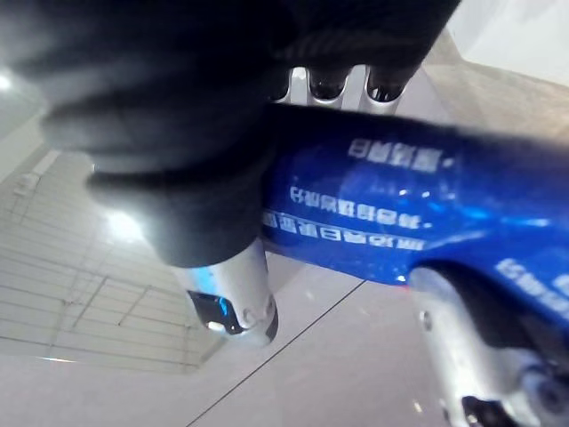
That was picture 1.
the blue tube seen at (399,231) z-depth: 3 inches
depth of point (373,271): 3 inches
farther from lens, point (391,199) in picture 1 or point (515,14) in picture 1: point (515,14) in picture 1
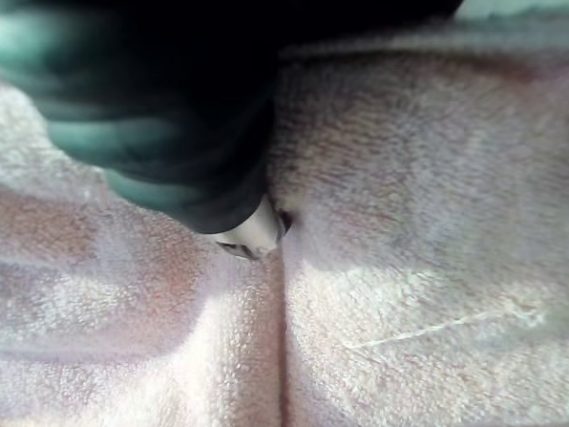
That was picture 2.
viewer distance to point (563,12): 4 inches
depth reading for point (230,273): 4 inches
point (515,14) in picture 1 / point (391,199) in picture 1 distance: 12 inches
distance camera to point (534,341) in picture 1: 3 inches
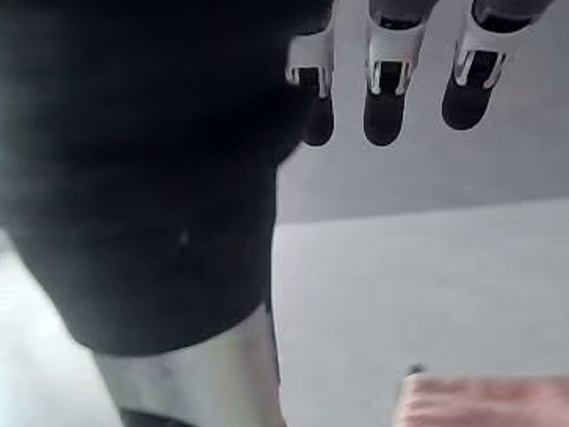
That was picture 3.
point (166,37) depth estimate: 2 inches
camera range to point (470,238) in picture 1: 3 inches
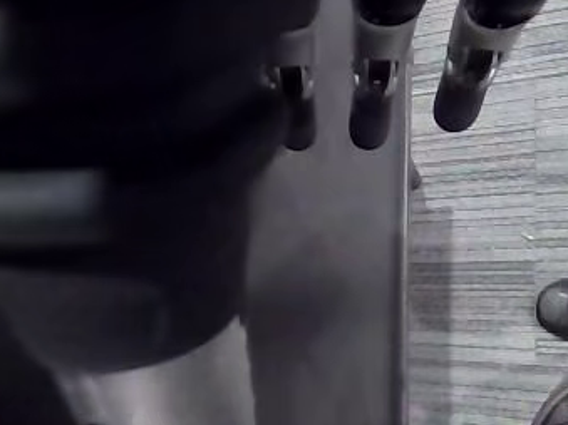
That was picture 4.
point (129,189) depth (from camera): 2 inches
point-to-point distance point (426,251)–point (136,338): 24 inches
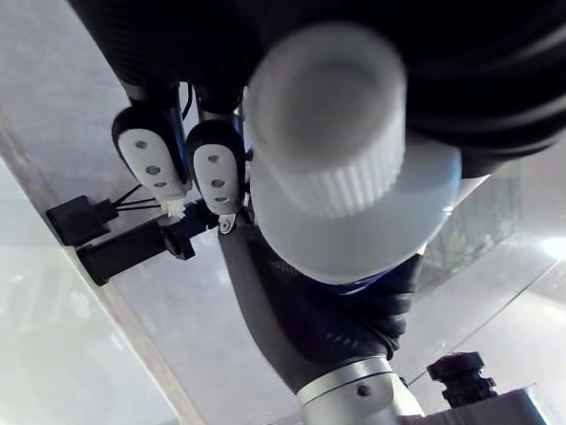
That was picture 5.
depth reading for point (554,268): 33 inches
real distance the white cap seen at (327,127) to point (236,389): 21 inches
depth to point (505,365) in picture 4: 22 inches
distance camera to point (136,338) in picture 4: 2 inches
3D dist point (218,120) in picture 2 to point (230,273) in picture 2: 2 inches
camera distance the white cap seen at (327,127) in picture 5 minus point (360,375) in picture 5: -2 inches
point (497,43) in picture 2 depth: 4 inches
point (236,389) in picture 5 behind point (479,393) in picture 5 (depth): 15 inches
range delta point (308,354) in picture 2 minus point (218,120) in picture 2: 2 inches
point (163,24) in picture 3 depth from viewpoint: 2 inches
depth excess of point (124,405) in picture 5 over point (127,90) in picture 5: 8 inches
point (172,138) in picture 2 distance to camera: 2 inches
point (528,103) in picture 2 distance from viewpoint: 4 inches
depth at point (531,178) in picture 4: 23 inches
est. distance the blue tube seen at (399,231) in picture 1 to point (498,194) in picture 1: 1 inch
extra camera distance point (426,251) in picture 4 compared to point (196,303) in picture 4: 22 inches
